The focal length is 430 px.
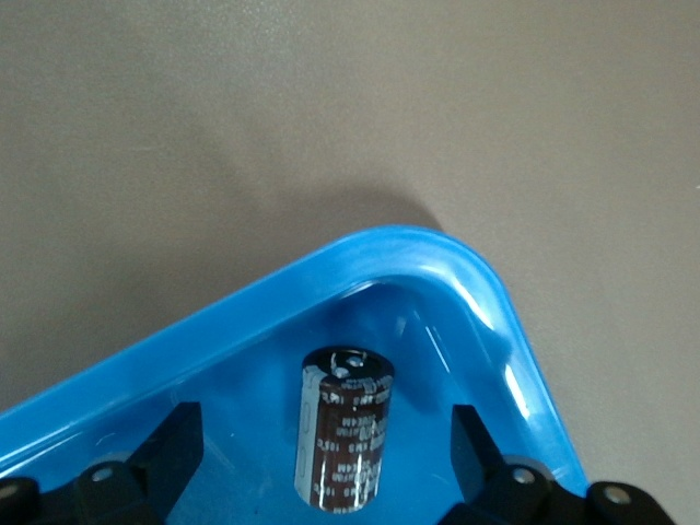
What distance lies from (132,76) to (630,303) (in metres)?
0.190

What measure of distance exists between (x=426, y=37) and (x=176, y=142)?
0.086 m

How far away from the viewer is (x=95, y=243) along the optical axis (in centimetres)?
14.1

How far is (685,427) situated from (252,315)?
0.182 m

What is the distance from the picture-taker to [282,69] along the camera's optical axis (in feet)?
0.432

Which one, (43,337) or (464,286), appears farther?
(43,337)

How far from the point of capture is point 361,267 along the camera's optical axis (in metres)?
0.116

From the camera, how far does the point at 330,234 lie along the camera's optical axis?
14.5 cm

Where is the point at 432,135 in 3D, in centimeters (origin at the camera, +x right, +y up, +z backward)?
(2.6, 4.4, -13.9)

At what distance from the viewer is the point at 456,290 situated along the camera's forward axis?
0.393ft

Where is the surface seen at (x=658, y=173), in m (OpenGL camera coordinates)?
(0.107, 0.033, -0.148)

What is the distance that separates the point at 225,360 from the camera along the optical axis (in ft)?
0.497

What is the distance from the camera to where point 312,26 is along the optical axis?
12.9 centimetres

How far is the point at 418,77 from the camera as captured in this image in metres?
0.135

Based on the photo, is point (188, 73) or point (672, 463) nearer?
point (188, 73)

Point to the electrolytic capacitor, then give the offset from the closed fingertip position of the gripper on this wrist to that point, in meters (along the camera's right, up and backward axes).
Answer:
(347, 428), offset (0.008, 0.014, 0.037)

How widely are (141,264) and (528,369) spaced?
0.129 m

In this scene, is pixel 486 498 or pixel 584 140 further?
pixel 584 140
